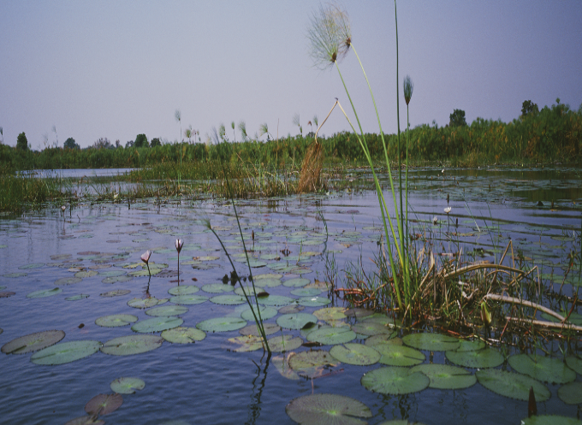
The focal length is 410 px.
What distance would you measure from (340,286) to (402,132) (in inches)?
837

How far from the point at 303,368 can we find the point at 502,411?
0.75 metres

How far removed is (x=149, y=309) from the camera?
2.48 meters

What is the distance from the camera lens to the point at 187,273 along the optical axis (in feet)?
10.8

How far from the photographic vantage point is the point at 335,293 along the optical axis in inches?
109

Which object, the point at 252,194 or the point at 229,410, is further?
the point at 252,194

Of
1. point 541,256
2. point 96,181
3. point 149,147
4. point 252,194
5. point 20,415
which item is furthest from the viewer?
point 149,147

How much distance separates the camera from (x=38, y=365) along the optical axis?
70.0 inches

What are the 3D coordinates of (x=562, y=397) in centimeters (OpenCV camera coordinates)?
(99, 67, 153)

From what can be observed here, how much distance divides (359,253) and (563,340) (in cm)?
191

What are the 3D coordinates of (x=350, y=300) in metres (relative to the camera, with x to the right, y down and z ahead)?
(0.38, 0.56, 2.63)

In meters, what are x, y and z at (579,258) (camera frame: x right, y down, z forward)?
(1.95, 0.31, 2.87)

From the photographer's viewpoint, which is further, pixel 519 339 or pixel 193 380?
pixel 519 339

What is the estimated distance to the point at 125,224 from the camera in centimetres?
578

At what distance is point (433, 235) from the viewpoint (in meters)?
4.40

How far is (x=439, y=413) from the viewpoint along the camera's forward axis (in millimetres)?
1459

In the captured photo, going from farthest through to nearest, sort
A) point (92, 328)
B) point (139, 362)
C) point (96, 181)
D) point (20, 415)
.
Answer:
point (96, 181) > point (92, 328) > point (139, 362) > point (20, 415)

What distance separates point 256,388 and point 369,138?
76.5 ft

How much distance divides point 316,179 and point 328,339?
7.79 meters

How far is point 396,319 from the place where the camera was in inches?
92.1

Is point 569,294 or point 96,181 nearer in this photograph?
point 569,294

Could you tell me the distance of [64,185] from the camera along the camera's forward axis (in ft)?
38.3

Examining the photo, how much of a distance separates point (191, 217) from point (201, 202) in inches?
68.7
